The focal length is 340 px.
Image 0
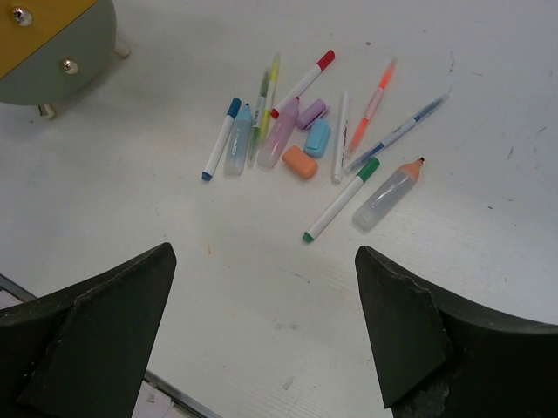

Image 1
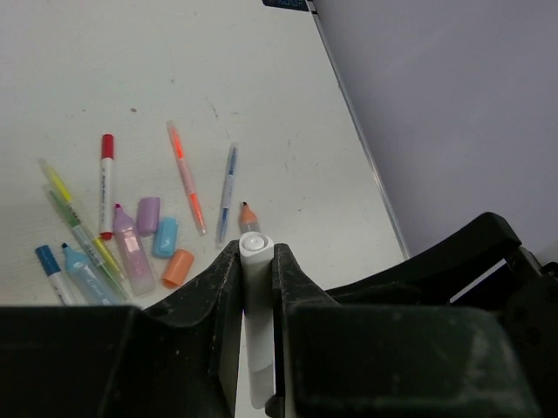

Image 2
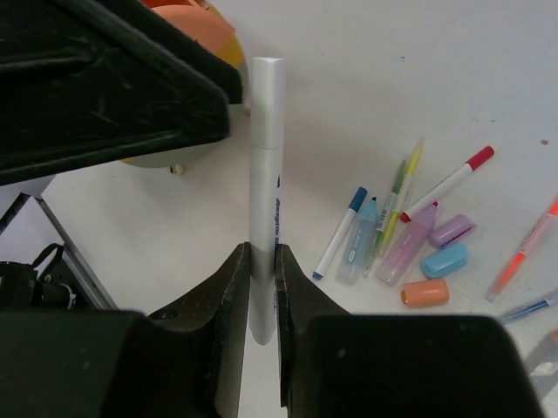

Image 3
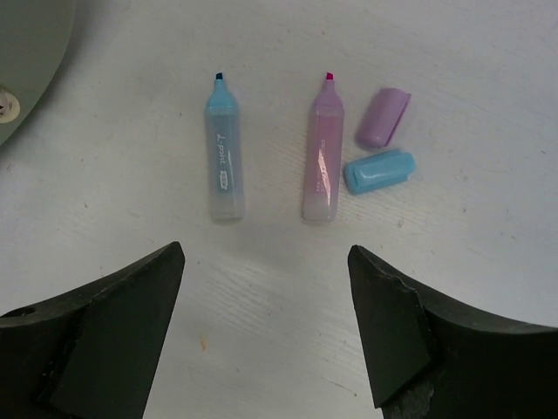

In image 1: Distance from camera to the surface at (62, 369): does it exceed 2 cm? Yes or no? yes
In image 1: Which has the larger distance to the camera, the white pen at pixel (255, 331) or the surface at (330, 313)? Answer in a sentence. Measured from the camera, the farther of the white pen at pixel (255, 331) and the surface at (330, 313) is the white pen at pixel (255, 331).
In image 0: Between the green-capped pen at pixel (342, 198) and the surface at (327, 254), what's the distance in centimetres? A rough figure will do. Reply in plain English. Straight-line distance, the green-capped pen at pixel (342, 198) to the surface at (327, 254): 6 cm.
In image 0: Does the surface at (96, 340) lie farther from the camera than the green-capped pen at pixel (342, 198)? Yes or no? no
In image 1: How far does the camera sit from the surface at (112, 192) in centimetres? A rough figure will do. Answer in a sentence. Seen from the camera, the surface at (112, 192) lies at a depth of 39 cm.
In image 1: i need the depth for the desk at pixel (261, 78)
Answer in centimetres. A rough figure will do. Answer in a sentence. The camera is separated from the desk at pixel (261, 78) by 55 cm.
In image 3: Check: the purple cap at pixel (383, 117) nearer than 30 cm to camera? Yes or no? yes
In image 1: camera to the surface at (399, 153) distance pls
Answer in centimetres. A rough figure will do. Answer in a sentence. From the look of it, the surface at (399, 153) is 65 cm from the camera.
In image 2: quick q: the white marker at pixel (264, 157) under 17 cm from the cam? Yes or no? yes
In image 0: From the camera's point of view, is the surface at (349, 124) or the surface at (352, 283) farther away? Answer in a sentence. Comparing the surface at (349, 124) and the surface at (352, 283), the more distant object is the surface at (349, 124).
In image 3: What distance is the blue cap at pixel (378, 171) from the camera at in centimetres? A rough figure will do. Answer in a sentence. The distance between the camera and the blue cap at pixel (378, 171) comes out to 23 cm.
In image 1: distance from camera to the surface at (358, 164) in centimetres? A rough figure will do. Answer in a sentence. Seen from the camera, the surface at (358, 164) lies at a depth of 62 cm.
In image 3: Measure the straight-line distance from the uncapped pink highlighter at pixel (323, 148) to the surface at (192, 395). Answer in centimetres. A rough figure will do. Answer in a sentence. The 3D distance between the uncapped pink highlighter at pixel (323, 148) and the surface at (192, 395) comes to 21 cm.
